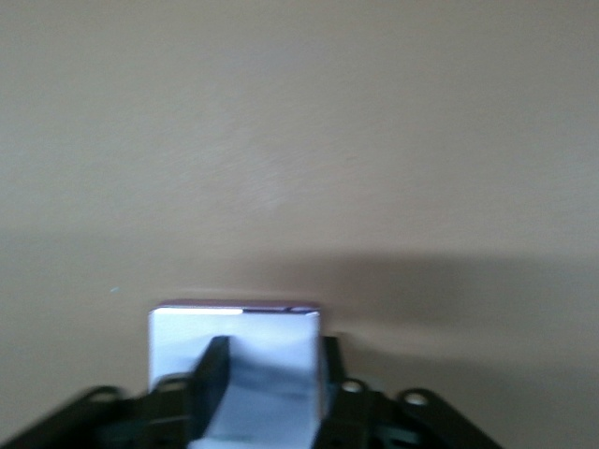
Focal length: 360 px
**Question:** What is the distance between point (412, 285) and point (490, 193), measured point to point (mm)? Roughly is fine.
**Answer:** 55

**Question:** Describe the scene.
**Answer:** A black two-fingered gripper reaches in from the bottom of a blurry picture, with a shiny, pale rectangular object between its fingers. Behind it is a plain beige surface with soft shadows on the right.

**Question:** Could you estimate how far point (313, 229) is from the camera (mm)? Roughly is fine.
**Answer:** 171

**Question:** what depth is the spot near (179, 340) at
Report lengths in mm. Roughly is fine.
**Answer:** 159

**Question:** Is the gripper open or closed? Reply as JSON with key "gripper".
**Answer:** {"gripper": "open"}

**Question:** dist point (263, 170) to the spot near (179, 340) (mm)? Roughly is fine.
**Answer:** 86

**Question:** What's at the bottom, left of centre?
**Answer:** a shiny, silvery rectangular object

